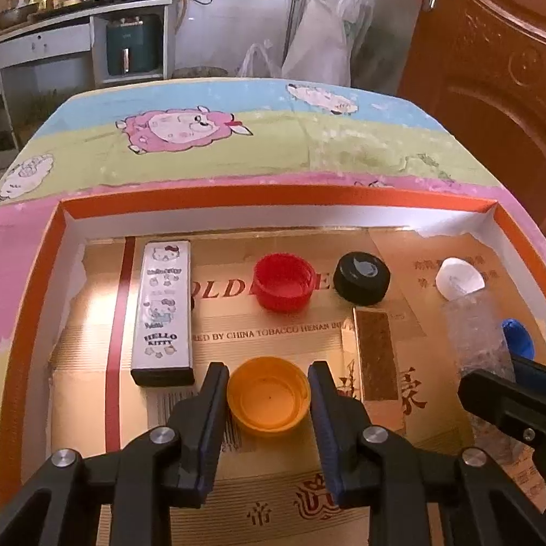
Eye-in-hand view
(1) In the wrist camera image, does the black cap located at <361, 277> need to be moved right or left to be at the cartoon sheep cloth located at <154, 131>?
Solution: Left
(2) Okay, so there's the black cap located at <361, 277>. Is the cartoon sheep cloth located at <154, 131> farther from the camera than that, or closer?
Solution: Farther
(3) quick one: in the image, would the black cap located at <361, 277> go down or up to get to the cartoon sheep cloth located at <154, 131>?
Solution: Up
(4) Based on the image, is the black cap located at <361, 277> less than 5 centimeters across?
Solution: Yes
